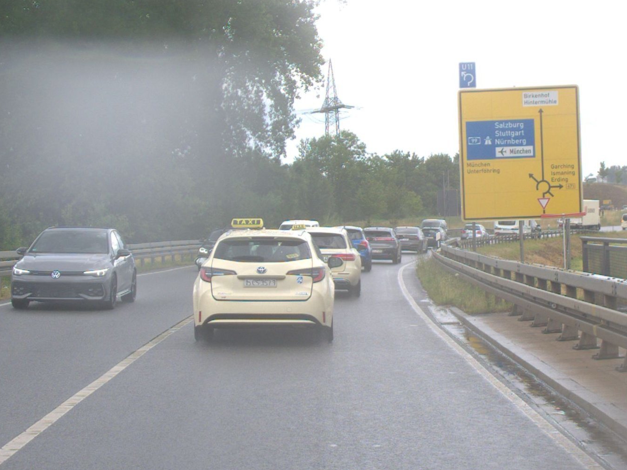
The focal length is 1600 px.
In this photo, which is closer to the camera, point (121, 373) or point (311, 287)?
point (121, 373)

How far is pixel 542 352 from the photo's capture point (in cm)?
1817

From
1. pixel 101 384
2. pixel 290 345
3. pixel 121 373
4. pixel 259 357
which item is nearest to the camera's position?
pixel 101 384

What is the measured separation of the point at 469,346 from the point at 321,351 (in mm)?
2128

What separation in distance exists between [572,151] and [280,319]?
36.4 meters

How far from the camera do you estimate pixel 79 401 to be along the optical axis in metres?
13.9

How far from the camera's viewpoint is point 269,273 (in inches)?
754

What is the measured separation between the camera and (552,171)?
5430 cm

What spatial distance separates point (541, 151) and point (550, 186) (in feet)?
4.03

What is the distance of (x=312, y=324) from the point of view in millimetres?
19105

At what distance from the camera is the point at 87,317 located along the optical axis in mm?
25570

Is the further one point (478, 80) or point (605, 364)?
point (478, 80)

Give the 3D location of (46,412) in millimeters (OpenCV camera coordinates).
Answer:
(-2130, 1412, 12767)

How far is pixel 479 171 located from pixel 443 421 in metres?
42.5

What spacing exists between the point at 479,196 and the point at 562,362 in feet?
125

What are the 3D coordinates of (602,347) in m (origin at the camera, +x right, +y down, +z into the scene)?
(3.20, 1.24, 17.75)

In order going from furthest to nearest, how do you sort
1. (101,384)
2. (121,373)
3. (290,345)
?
(290,345), (121,373), (101,384)

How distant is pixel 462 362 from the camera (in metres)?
17.9

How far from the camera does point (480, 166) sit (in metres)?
54.5

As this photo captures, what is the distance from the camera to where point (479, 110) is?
54488mm

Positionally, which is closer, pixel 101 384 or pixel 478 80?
pixel 101 384

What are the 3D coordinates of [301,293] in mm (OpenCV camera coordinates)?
(-147, 692, 19145)

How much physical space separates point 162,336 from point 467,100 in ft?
112
